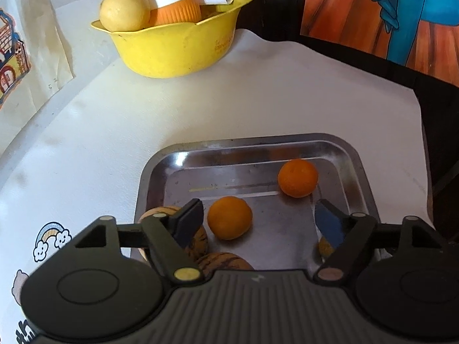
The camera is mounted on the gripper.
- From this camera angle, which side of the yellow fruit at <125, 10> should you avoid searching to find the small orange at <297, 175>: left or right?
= left
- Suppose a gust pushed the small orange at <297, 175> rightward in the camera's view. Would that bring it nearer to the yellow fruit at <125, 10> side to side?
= no
